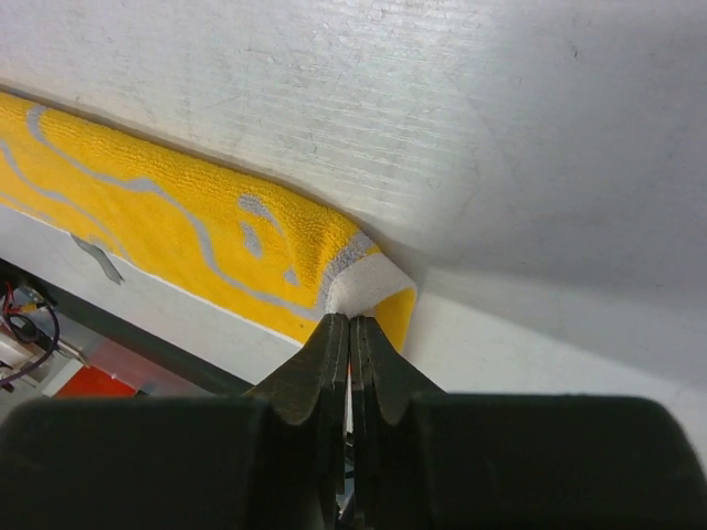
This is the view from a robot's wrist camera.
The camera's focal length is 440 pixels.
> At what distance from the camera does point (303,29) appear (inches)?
4.2 in.
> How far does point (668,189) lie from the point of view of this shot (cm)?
9.5 cm.
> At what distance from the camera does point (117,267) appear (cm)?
33.8 cm.
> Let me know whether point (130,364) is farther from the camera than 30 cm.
Yes.
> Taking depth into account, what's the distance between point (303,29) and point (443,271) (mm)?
88 mm.
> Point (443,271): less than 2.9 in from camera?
No.
